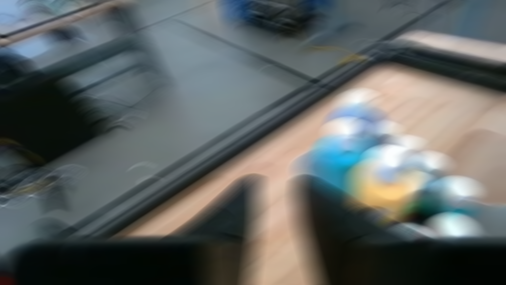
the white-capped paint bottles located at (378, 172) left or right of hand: Right
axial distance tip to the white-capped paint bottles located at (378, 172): 9.5 cm
